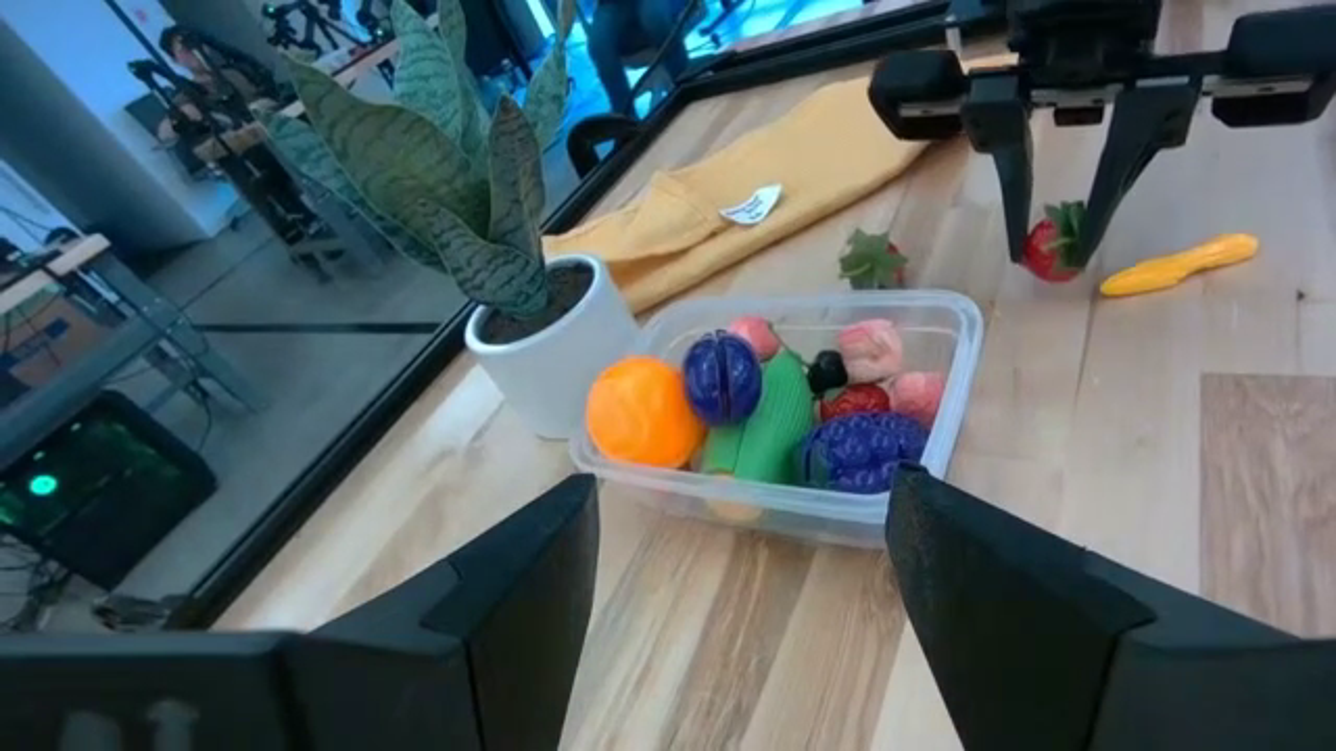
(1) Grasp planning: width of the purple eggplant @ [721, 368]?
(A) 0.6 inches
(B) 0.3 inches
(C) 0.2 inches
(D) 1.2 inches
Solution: (D) 1.2 inches
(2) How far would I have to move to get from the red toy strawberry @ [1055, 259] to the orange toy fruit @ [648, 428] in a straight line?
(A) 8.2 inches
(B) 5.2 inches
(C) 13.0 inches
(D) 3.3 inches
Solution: (A) 8.2 inches
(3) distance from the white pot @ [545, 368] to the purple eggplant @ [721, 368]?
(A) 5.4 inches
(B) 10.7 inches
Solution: (A) 5.4 inches
